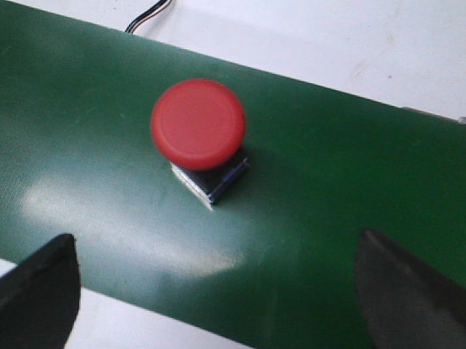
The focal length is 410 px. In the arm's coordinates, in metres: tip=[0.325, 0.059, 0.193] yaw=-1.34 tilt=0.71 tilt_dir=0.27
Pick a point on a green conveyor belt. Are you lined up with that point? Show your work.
Green conveyor belt: at (54, 155)
Where the gripper would land if it went straight down: (232, 281)
Offset right in the image: about -0.099 m
Offset up in the image: about 0.071 m
Image right, in the arm's axes = (cos(yaw), sin(yaw)) = (cos(-1.34), sin(-1.34)) = (0.229, -0.973)
Image up, in the arm's axes = (-sin(yaw), cos(yaw)) = (0.973, 0.229)
Move = offset right * image right + offset up * image up = -0.099 * (0.229, -0.973) + 0.071 * (0.973, 0.229) = (0.046, 0.113) m
Target = tip + move = (0.325, 0.059) + (0.046, 0.113) = (0.371, 0.172) m
Length of the move = sqrt(0.046^2 + 0.113^2) = 0.122 m
Lined up (within 0.02 m)? 0.122 >= 0.02, so no
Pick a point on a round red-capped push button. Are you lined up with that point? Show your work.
Round red-capped push button: at (198, 115)
Where the gripper would land if it went straight down: (232, 281)
Offset right in the image: about -0.011 m
Offset up in the image: about 0.058 m
Image right, in the arm's axes = (cos(yaw), sin(yaw)) = (cos(-1.34), sin(-1.34)) = (0.229, -0.973)
Image up, in the arm's axes = (-sin(yaw), cos(yaw)) = (0.973, 0.229)
Move = offset right * image right + offset up * image up = -0.011 * (0.229, -0.973) + 0.058 * (0.973, 0.229) = (0.054, 0.024) m
Target = tip + move = (0.325, 0.059) + (0.054, 0.024) = (0.379, 0.083) m
Length of the move = sqrt(0.054^2 + 0.024^2) = 0.059 m
Lined up (within 0.02 m)? 0.059 >= 0.02, so no
